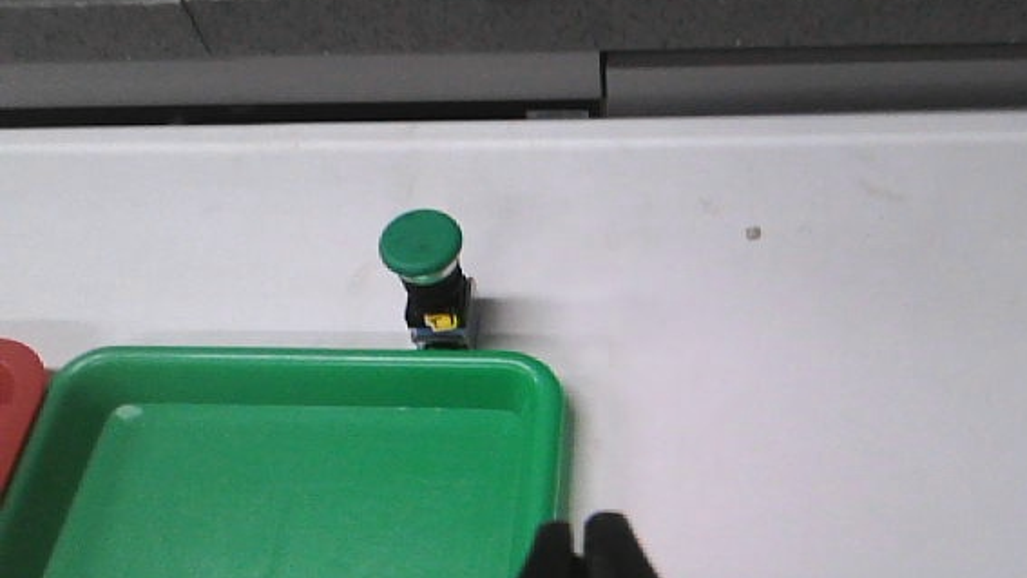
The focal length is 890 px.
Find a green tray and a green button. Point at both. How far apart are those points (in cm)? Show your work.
Green tray: at (259, 546), depth: about 40.7 cm
Green button: at (421, 245), depth: about 40.1 cm
Difference in the image plane: about 15.5 cm
Depth difference = 40.7 - 40.1 = 0.6 cm
Total distance = sqrt(difference in the image plane^2 + depth difference^2) = sqrt(15.5^2 + 0.6^2) = 15.5 cm
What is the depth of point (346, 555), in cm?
40.3
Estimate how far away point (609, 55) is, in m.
0.52
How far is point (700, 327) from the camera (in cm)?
46.0
